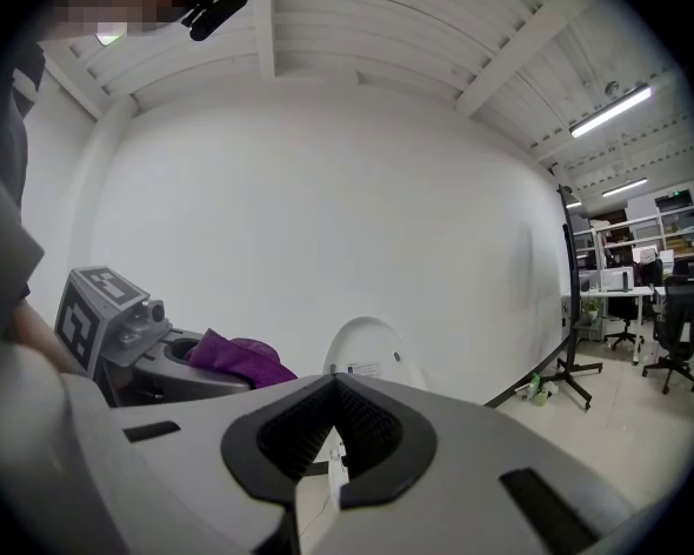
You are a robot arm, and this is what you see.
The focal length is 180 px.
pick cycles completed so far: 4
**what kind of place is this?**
It's an indoor office or workshop space with white walls and a pale, shiny floor.

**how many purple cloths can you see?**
just one

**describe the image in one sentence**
A fisheye view past a grey gripper with black textured jaws, facing a blank white wall, with a purple cloth and a marker-covered device on the left and office desks on the right.

**Estimate the distance between the camera and the point at [371, 347].**
~642 millimeters

**Tell me if pixel [431, 172] is beyond 500 millimeters from the camera. Answer yes or no.**
Yes

**Camera distance of pixel [297, 233]?**
~704 millimeters

**Give me the range from the camera to pixel [259, 326].**
~626 millimeters

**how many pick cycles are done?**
4 pick cycles are done.

